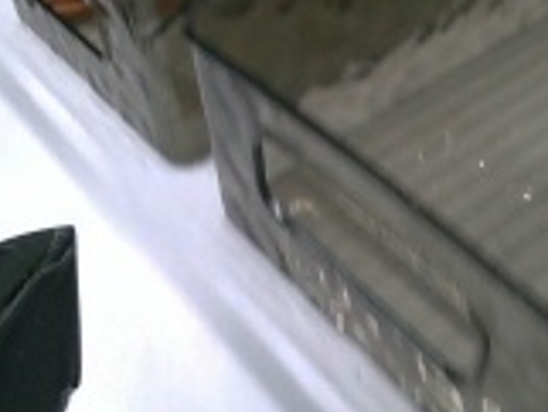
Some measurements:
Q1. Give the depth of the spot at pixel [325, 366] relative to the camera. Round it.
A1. approx. 22 cm

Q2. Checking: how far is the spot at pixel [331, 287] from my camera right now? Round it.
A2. approx. 21 cm

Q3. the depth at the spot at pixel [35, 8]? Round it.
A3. approx. 33 cm

